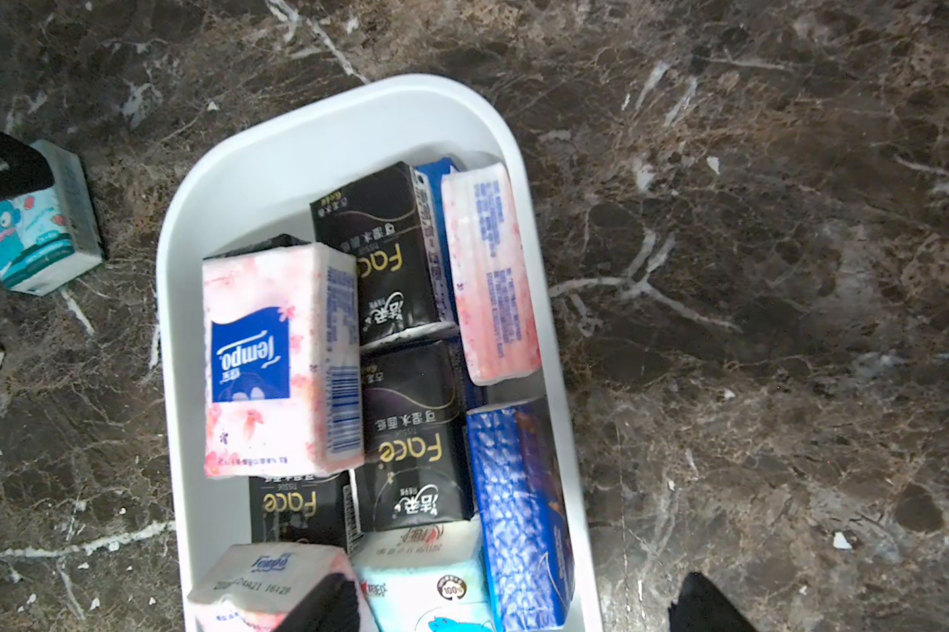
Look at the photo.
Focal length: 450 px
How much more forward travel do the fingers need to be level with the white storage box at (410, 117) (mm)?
134 mm
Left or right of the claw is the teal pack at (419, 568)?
left
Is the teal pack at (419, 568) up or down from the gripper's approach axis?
down
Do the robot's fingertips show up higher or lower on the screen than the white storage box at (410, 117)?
lower
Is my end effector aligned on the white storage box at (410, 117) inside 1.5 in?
no
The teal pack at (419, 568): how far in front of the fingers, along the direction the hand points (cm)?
4.9 cm
